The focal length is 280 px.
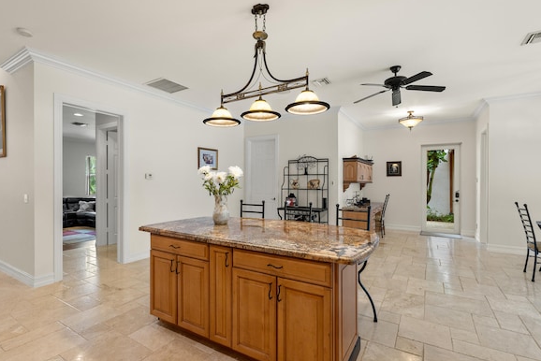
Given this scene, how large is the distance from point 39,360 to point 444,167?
28.8ft

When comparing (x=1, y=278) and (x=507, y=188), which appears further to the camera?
(x=507, y=188)

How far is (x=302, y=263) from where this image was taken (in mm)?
1666

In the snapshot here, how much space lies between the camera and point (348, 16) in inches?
102

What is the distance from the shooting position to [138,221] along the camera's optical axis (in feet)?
15.1

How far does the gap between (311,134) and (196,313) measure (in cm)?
444

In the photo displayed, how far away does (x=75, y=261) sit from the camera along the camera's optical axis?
4.56m

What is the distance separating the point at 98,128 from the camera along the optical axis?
569cm

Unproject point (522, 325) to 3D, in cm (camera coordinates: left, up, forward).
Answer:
(-229, -132, 240)

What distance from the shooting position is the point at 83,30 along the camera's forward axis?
2938mm

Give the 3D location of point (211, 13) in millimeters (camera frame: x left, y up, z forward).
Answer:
(543, 1536, 2618)

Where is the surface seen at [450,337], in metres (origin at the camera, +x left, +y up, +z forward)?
(-1.53, -1.33, 2.27)

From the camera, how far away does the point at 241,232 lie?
2290 millimetres

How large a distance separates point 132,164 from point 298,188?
10.4 feet

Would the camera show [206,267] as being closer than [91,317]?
Yes

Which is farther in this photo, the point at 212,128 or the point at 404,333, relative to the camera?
the point at 212,128

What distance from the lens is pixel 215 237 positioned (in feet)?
6.84

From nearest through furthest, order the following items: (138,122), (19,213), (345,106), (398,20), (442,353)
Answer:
(442,353) → (398,20) → (19,213) → (138,122) → (345,106)

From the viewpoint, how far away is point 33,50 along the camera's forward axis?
3364 millimetres

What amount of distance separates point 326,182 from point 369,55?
2820mm

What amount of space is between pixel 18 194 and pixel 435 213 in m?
9.11

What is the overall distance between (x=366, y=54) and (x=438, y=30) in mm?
770

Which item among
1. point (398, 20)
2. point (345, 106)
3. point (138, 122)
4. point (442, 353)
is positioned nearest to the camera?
point (442, 353)
